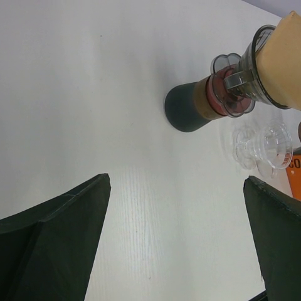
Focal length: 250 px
Q1. Say the depth of the surface at (x=204, y=168).
A1. Roughly 481 mm.

Q2. Between the surface at (x=114, y=180) and the surface at (x=255, y=131), which is nearer the lens?
A2. The surface at (x=114, y=180).

Q3. What's the range from the camera to the surface at (x=221, y=239)?
A3. Roughly 483 mm.

Q4. Kindly provide the distance between the surface at (x=141, y=47) and the surface at (x=114, y=180).
A4. Roughly 240 mm.

Q5. For this image, determine the depth of the surface at (x=295, y=157).
A5. Roughly 578 mm.

Q6. how far away is the surface at (x=221, y=239) from the surface at (x=157, y=240)
A6. Roughly 150 mm.

